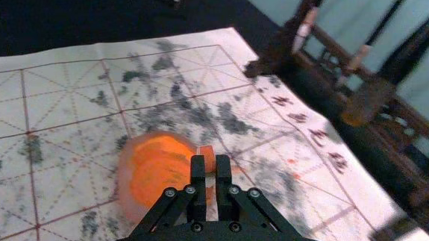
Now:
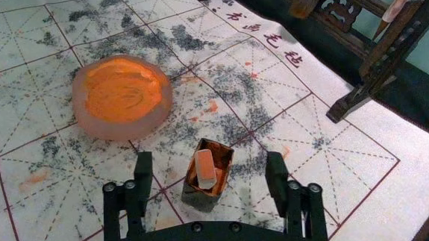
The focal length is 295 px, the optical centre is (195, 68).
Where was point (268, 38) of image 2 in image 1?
[313, 134]
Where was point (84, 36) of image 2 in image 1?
[134, 101]
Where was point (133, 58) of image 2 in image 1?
[179, 136]
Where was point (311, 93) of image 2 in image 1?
[354, 207]
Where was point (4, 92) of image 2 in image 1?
[55, 151]
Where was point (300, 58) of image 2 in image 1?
[345, 163]
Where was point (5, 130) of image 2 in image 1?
[50, 196]
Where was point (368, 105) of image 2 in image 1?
[416, 236]
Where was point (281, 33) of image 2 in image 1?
[327, 130]
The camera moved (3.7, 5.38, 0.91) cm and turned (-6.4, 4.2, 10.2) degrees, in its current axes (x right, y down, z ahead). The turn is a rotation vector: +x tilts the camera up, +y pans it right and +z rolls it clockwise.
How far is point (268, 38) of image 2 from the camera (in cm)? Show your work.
Same point in image 1: (313, 134)
Lens distortion: small
Without the rotation = (313, 134) rotated by (6.4, -4.2, -10.2) degrees = (294, 80)
Disparity in y = 80 - 38 = 42 px
Pixels from centre = 80 - 68 = 12 px
Depth = (focal length · move down - pixels from centre · move ahead) / disparity = (295 · 5.38 - 12 · 0.91) / 42 = (1587.1 - 10.92) / 42 = 1576.18 / 42 = 37.5 cm
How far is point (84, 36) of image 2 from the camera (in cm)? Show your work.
Same point in image 1: (134, 101)
Lens distortion: small
Without the rotation = (134, 101) rotated by (6.4, -4.2, -10.2) degrees = (116, 81)
Disparity in y = 81 - 36 = 45 px
Pixels from centre = 81 - 68 = 13 px
Depth = (focal length · move down - pixels from centre · move ahead) / disparity = (295 · 5.38 - 13 · 0.91) / 45 = (1587.1 - 11.83) / 45 = 1575.27 / 45 = 35.0 cm
